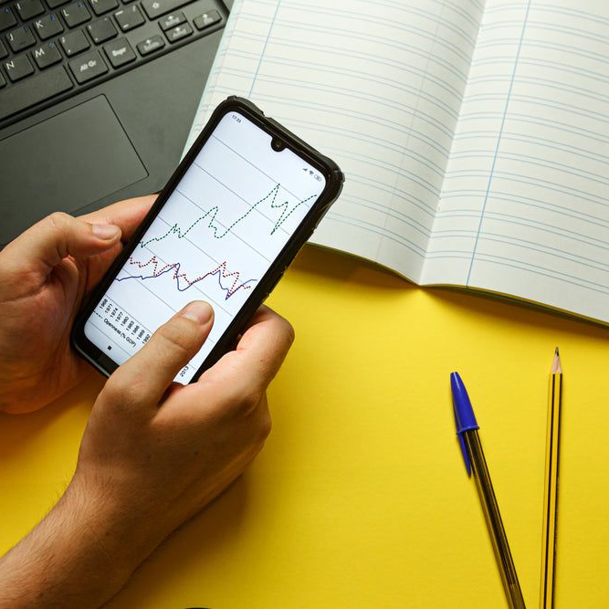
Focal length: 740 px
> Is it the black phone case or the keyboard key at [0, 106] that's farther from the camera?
The keyboard key.
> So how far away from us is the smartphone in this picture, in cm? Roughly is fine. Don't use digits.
Forty centimetres.
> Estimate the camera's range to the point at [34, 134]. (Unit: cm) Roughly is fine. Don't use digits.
Forty-five centimetres.
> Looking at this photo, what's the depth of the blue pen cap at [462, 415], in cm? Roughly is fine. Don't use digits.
Forty-one centimetres.
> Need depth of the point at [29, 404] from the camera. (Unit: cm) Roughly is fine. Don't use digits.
Forty-two centimetres.
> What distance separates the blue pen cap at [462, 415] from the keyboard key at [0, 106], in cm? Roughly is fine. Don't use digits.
Thirty-three centimetres.
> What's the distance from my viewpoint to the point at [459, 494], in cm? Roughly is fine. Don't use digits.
Forty-one centimetres.
